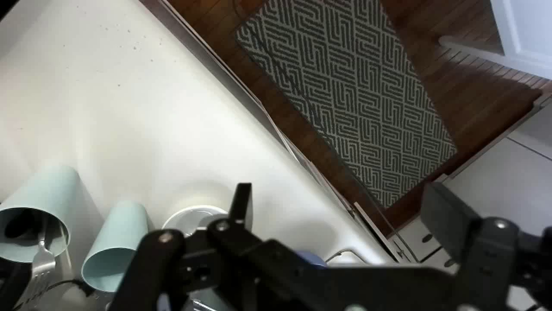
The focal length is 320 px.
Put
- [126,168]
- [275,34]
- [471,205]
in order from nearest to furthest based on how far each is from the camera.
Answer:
[126,168]
[275,34]
[471,205]

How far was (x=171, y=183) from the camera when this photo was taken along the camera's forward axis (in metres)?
0.54

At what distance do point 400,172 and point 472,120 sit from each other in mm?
519

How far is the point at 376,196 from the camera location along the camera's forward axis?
2.00 meters

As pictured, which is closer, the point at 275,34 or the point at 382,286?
the point at 382,286

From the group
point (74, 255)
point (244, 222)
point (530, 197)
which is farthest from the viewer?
point (530, 197)

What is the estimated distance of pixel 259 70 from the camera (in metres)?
1.43

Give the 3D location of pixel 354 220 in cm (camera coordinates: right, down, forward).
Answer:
(18.4, 15.2, 76.2)

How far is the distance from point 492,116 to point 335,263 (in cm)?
173.4

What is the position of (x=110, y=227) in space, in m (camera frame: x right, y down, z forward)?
(-0.250, 0.104, 0.473)

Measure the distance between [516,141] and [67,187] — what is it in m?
2.25

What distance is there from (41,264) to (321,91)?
4.399 feet

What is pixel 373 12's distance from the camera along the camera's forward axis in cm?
144.4

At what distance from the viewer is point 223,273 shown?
0.381 ft

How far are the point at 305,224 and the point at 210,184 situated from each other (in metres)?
0.23

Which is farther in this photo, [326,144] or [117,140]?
[326,144]

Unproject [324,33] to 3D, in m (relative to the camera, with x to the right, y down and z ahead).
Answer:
(0.207, -0.558, 1.428)

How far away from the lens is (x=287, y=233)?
674 mm

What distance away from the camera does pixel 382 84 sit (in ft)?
5.36

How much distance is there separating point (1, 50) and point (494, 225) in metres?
0.53

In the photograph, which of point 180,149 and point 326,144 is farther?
point 326,144

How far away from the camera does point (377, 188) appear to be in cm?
196.7

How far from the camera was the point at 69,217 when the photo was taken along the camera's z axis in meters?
0.42
